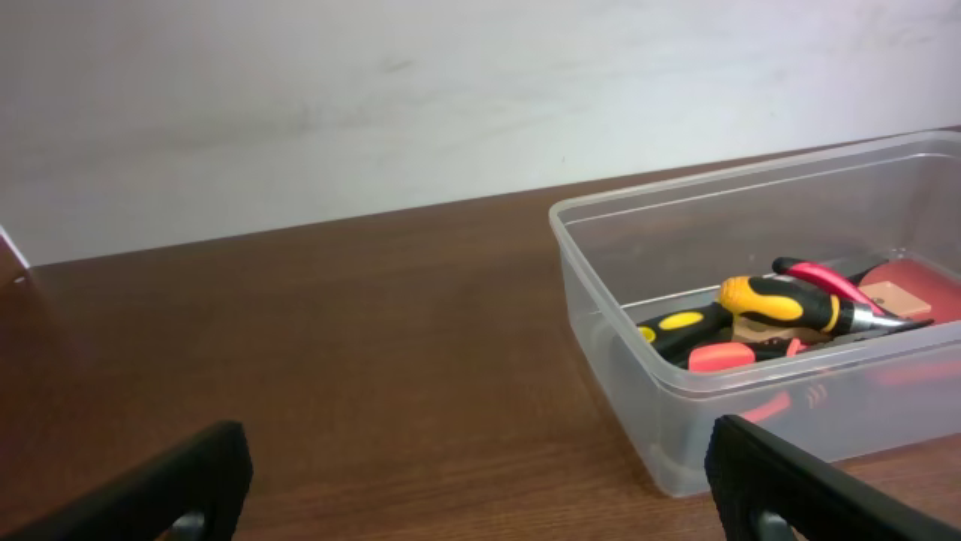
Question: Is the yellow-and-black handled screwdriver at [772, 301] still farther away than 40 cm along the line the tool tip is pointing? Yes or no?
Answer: No.

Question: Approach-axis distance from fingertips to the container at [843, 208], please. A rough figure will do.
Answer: 29 cm.

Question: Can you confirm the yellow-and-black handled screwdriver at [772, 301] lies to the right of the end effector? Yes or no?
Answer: Yes.

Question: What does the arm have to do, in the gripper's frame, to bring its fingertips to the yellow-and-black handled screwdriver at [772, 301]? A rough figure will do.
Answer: Right by 19 cm, down by 8 cm, forward by 20 cm.

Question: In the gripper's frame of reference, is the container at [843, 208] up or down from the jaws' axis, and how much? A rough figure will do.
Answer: Down by 5 cm.

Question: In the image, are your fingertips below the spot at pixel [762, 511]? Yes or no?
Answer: No.

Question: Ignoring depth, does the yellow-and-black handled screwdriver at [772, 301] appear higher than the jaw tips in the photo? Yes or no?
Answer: Yes.

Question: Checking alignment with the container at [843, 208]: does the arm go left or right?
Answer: Right.

